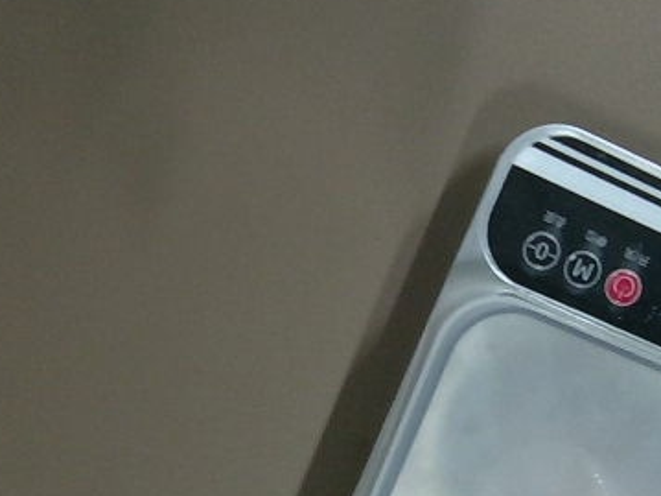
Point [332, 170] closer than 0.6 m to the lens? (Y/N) Y
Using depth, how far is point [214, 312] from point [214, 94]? Around 70 mm.
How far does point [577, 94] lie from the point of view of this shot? Roughly 277 mm.
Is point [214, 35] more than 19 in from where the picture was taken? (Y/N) N
